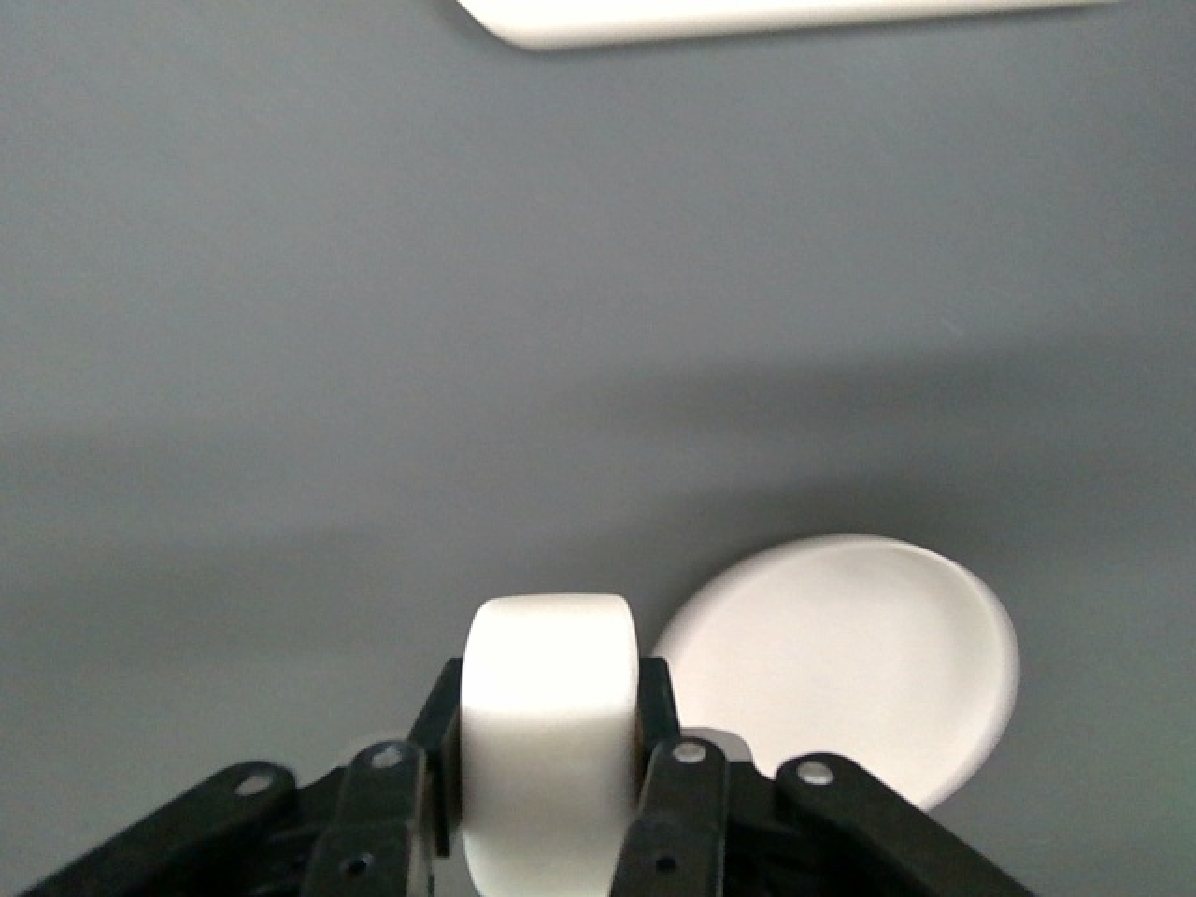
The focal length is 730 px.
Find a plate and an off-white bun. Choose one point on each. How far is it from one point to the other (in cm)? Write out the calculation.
Plate: at (862, 666), depth ~ 41.6 cm
Off-white bun: at (548, 731), depth ~ 12.9 cm
Gap across the image ~ 17.5 cm
Depth gap = 41.6 - 12.9 = 28.7 cm
Straight-line distance = sqrt(gap across the image**2 + depth gap**2) = sqrt(17.5**2 + 28.7**2) = 33.6 cm
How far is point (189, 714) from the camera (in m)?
0.393
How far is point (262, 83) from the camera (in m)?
0.299
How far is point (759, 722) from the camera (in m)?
0.424
